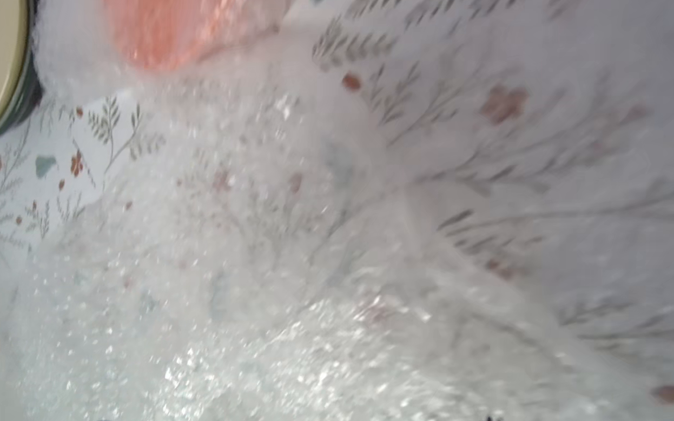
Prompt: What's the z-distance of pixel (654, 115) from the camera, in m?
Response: 0.133 meters.

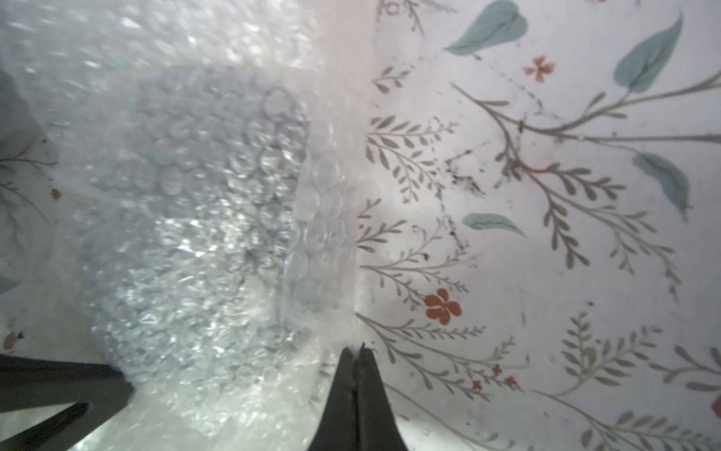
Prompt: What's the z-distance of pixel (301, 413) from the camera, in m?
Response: 0.116 meters.

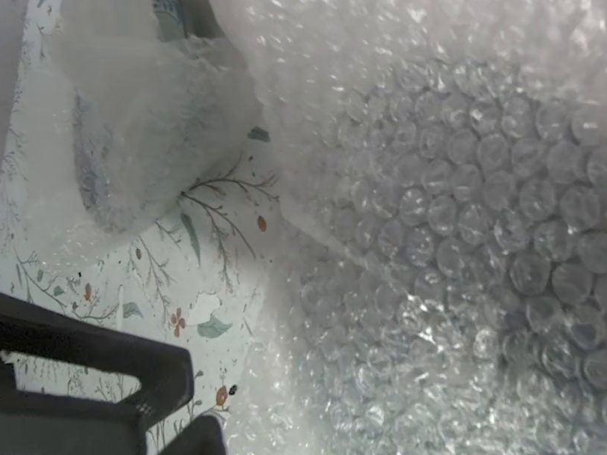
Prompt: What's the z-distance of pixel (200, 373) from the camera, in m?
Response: 0.299 meters.

